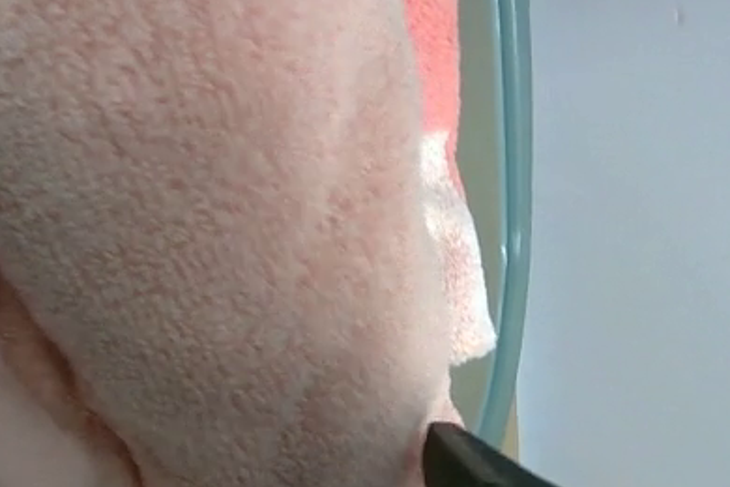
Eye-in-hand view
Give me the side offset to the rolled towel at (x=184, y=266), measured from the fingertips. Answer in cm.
0.9 centimetres to the left
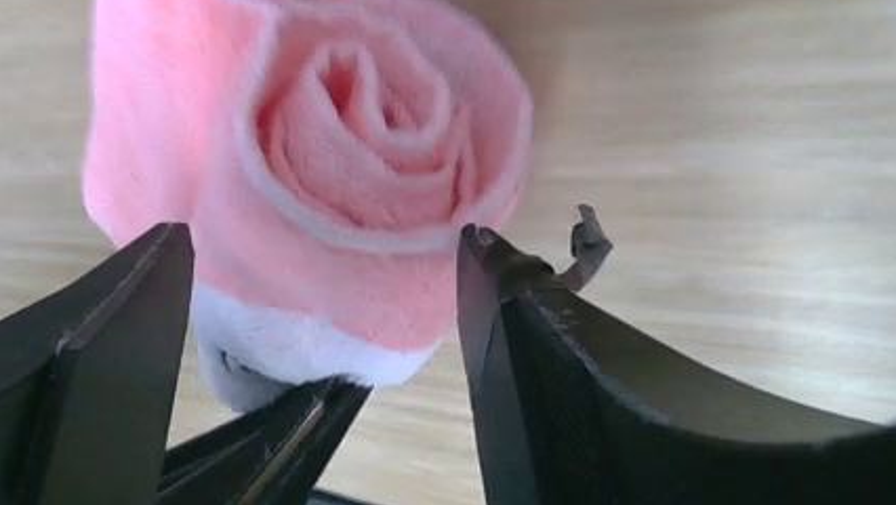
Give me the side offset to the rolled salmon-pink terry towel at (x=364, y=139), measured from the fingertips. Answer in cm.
0.9 centimetres to the right
